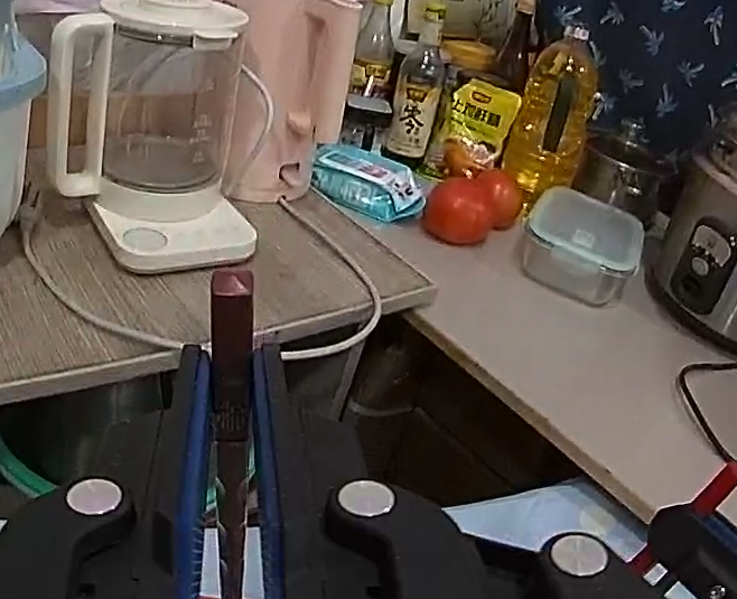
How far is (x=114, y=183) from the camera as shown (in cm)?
60.3

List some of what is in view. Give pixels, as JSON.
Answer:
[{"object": "glass kettle", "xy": [159, 141]}, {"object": "dark maroon chopstick", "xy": [231, 318]}]

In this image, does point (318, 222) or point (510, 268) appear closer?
point (318, 222)

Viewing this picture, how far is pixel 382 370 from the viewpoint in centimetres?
90.2

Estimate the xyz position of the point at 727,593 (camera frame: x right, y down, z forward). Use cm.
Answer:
(10.4, 8.6, 16.4)

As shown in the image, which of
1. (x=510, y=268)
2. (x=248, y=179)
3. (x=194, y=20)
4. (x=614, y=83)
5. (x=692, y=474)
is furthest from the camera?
(x=614, y=83)

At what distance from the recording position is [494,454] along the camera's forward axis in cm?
80.0

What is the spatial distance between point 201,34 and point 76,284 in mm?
239

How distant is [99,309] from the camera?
535mm

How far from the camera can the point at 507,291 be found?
79.1 centimetres

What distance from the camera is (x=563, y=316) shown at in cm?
77.7

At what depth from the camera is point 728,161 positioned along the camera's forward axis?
0.738 metres

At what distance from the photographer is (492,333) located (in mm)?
713

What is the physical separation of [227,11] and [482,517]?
49.7cm

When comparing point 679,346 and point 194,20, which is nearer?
point 194,20

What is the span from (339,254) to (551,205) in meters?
0.317

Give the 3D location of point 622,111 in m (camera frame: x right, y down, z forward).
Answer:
(0.467, -0.315, 1.151)

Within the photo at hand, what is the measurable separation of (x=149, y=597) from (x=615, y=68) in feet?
4.056
